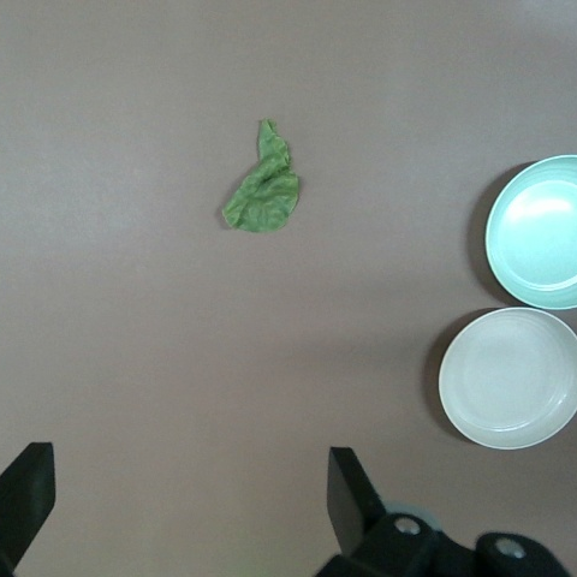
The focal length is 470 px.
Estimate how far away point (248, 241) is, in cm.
62.8
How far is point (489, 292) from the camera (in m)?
0.632
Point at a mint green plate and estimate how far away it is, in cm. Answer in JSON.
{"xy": [551, 232], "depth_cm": 61.4}
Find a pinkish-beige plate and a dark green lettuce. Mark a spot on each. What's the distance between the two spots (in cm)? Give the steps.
Pinkish-beige plate: pixel (513, 379), depth ~ 63.9 cm
Dark green lettuce: pixel (265, 200), depth ~ 61.2 cm
Difference in the image plane ~ 42.3 cm
Depth difference = 63.9 - 61.2 = 2.7 cm
Straight-line distance = sqrt(difference in the image plane**2 + depth difference**2) = sqrt(42.3**2 + 2.7**2) = 42.4 cm
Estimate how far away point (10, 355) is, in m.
0.653
